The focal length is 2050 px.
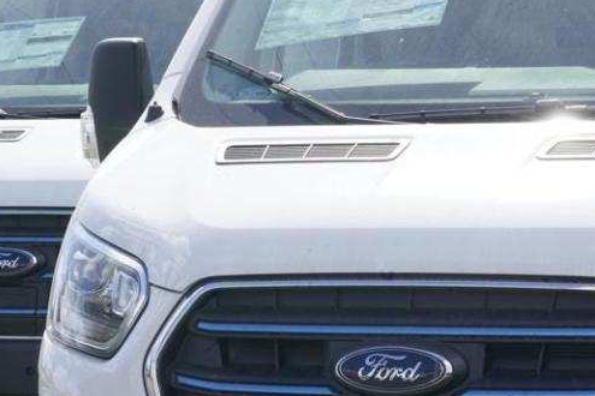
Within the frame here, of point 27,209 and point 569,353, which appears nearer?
point 569,353

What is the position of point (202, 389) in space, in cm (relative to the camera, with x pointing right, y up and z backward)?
(-18, -36, -384)

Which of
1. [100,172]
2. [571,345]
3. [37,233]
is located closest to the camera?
[571,345]

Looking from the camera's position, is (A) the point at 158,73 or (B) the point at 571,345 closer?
(B) the point at 571,345

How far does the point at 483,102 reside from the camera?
14.3 ft

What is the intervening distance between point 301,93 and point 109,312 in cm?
83

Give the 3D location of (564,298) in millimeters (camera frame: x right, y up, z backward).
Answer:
(471, -177, -3627)

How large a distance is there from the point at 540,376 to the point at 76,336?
1.00 m

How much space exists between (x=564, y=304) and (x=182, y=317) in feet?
2.40

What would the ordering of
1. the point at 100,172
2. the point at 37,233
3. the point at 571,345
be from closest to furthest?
1. the point at 571,345
2. the point at 100,172
3. the point at 37,233

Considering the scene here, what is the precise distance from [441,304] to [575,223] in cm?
28

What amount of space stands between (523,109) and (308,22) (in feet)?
2.71

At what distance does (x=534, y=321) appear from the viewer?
3638 mm

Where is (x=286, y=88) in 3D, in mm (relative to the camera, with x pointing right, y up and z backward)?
(-25, 249, -4640)

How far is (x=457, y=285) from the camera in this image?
366cm

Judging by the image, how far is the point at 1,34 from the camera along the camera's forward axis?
314 inches

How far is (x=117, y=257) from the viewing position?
4068mm

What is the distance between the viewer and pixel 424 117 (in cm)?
436

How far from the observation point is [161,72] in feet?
24.9

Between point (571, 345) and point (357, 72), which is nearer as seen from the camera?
point (571, 345)

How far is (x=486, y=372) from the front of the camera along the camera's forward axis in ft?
12.0

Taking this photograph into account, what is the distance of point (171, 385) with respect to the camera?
12.7 ft

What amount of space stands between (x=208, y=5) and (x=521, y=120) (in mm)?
1132
